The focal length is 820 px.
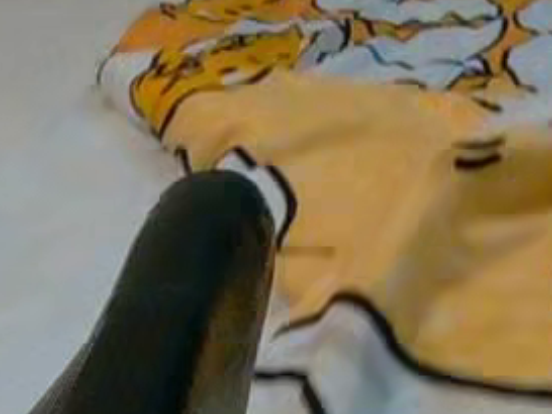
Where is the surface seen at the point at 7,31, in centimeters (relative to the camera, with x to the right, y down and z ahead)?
(-29.8, -19.7, 94.6)

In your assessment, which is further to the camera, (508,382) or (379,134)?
(379,134)

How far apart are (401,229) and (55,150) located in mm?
393

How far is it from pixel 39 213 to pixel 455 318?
340mm

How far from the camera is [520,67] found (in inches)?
23.16

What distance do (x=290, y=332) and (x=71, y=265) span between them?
19.5 cm

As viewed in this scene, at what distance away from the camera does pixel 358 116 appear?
502 mm

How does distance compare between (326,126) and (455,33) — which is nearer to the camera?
(326,126)

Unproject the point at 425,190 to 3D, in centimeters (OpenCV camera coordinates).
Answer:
(5.6, -0.6, 30.6)

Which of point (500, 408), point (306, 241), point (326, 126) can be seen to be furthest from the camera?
point (326, 126)

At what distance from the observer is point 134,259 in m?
0.09

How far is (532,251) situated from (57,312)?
0.25m

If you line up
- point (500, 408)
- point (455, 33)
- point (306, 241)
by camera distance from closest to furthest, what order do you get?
point (500, 408) < point (306, 241) < point (455, 33)

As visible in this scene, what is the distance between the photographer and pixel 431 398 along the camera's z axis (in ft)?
0.85

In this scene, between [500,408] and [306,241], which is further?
[306,241]

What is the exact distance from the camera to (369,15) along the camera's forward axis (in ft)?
2.48

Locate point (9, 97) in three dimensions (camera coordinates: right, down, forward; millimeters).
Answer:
(-235, -97, 753)

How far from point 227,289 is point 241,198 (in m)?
0.02

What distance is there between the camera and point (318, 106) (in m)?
0.51

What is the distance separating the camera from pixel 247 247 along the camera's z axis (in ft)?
0.30

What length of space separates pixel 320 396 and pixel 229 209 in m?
0.19

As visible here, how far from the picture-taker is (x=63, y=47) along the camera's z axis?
0.86m

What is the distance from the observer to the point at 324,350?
0.28 meters
